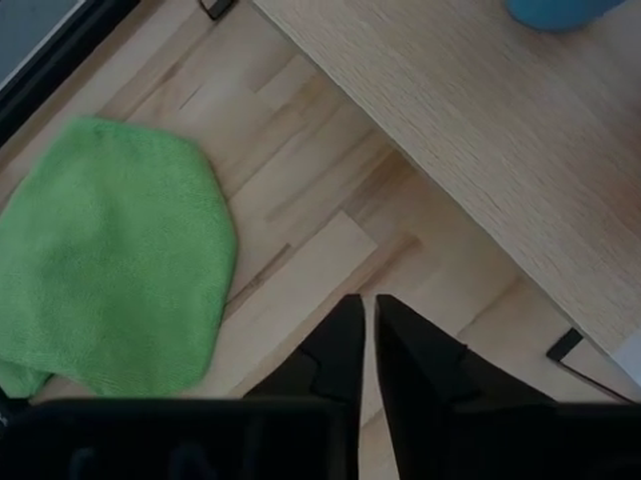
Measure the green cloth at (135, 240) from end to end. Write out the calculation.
Real size ≈ 19.6 cm
Edges: (52, 373), (196, 146)
Size in pixels = √((196 − 52)² + (373 − 146)²) = 269 px
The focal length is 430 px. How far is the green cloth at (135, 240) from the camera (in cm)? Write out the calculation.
Depth = focal length × real size ÷ size in pixels = 430 × 19.6 ÷ 269 = 31.3 cm
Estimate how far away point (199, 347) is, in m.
0.344
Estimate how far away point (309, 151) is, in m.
0.351
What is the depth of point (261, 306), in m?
0.351
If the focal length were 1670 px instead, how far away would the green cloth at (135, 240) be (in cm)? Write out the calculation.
Depth = focal length × real size ÷ size in pixels = 1670 × 19.6 ÷ 269 = 121.7 cm
